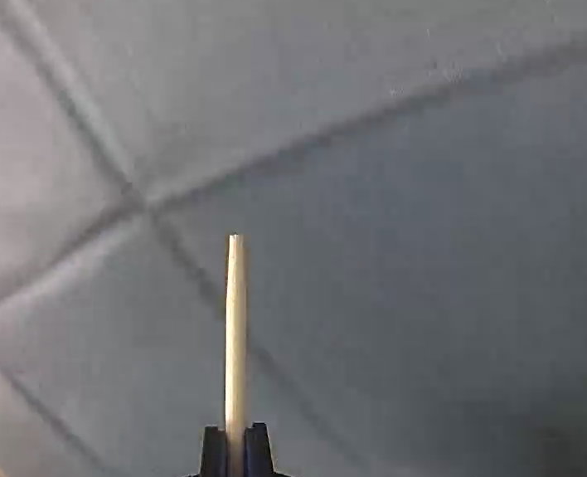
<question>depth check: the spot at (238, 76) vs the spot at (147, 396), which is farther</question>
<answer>The spot at (147, 396)</answer>
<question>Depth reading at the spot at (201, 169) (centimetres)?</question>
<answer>18 cm</answer>
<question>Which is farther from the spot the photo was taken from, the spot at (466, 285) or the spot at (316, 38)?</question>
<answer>The spot at (466, 285)</answer>
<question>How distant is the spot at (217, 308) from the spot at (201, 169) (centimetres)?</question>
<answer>7 cm</answer>
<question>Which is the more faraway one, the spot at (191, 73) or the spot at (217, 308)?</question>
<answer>The spot at (217, 308)</answer>
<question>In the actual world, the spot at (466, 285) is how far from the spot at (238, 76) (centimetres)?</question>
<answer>12 cm</answer>
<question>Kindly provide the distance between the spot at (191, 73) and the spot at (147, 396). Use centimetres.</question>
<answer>19 cm</answer>
